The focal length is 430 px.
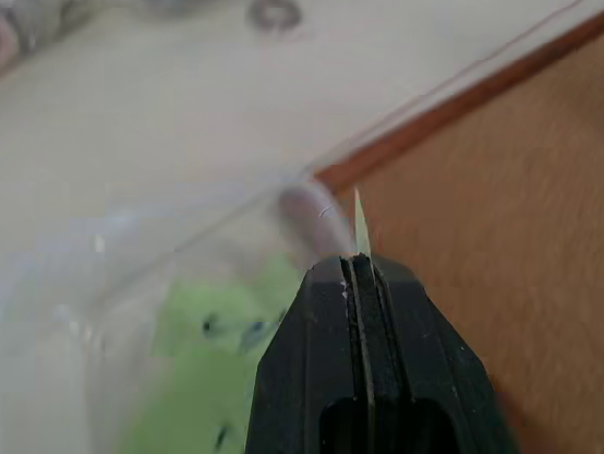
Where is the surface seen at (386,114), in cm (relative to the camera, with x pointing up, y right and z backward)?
(8.0, 6.0, -30.2)

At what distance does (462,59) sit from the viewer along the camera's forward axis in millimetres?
335

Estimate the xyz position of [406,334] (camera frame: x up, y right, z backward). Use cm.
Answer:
(-1.7, 1.6, -6.5)

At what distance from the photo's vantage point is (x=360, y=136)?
0.289 metres

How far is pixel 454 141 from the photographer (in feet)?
0.931

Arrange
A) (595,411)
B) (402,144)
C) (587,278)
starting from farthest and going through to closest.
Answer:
1. (402,144)
2. (587,278)
3. (595,411)

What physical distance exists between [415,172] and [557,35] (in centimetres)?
20.7

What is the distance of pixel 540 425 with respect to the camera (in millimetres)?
182

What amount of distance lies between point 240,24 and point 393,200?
0.225m

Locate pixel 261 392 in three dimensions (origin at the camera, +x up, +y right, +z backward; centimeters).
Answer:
(-2.4, -0.6, -6.0)

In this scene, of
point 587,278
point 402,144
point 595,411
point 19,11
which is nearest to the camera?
point 595,411

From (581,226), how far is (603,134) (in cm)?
8.6

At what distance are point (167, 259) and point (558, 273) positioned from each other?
0.706 ft

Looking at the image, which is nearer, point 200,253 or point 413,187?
point 200,253

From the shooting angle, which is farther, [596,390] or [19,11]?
[19,11]

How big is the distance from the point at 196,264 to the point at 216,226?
29 mm

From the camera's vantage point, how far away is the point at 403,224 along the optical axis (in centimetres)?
24.6

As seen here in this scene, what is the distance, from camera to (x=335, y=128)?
29.5 centimetres

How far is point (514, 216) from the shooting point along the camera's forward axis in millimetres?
248

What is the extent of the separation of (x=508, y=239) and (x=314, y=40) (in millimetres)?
227

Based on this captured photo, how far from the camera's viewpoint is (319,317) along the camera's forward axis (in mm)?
69

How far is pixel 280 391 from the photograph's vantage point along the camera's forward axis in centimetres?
6.0

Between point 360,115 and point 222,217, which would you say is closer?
point 222,217
